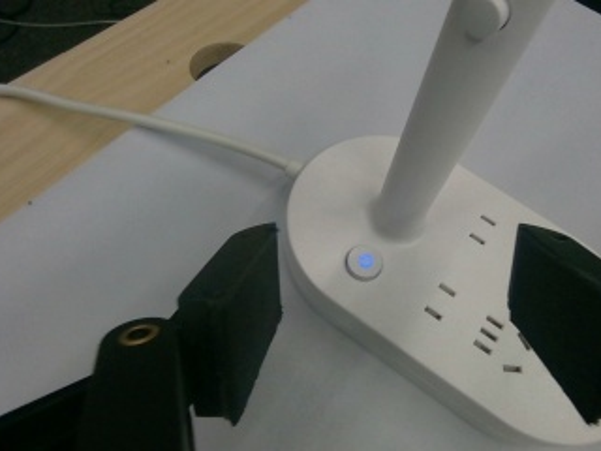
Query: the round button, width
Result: 1.5 centimeters
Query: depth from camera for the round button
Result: 17.5 centimeters
